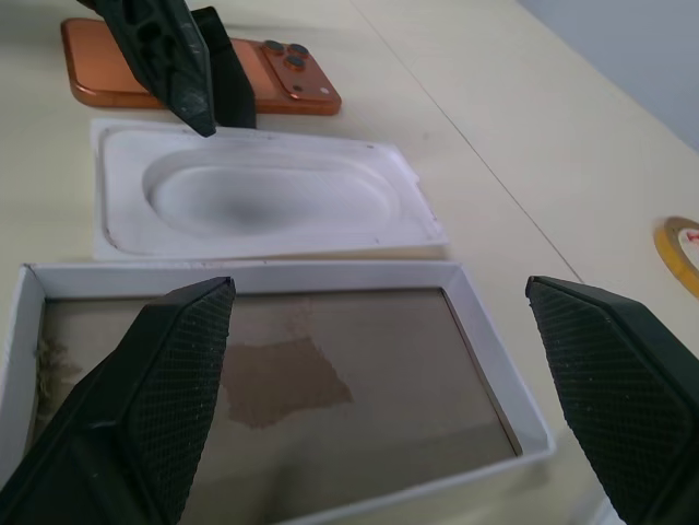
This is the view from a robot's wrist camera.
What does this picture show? Dark gripper fingers are over a pale tabletop with an open white box, a white piece with an oval hollow, an orange phone and a roll of yellow tape.
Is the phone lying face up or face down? The phone is lying face down, with its cameras showing.
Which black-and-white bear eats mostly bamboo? The giant panda
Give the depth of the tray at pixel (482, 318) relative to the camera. 20.3 centimeters
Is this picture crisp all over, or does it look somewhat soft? Somewhat soft and blurry
